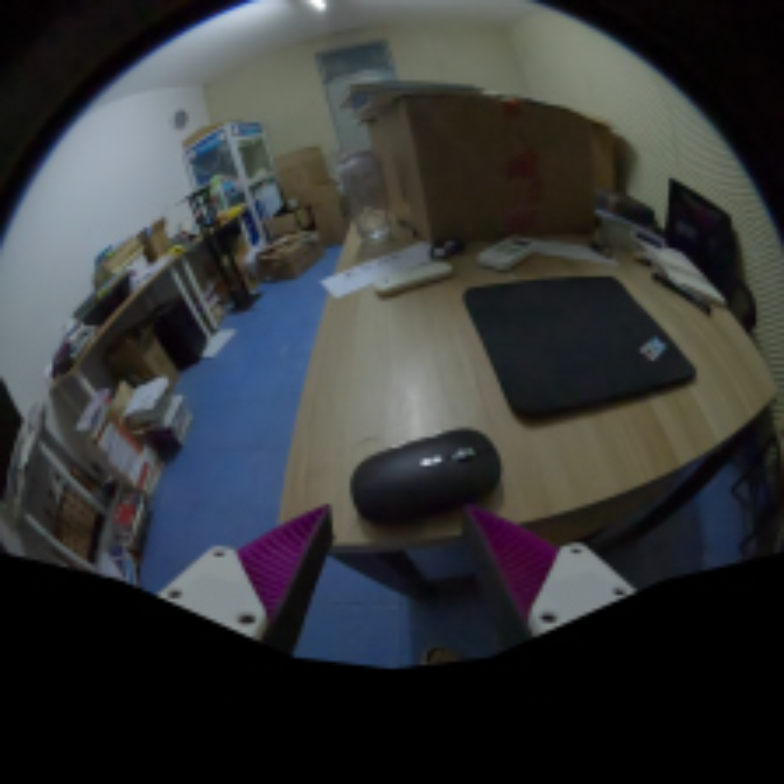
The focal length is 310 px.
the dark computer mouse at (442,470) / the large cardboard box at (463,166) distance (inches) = 19.5
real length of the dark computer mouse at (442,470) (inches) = 4.0
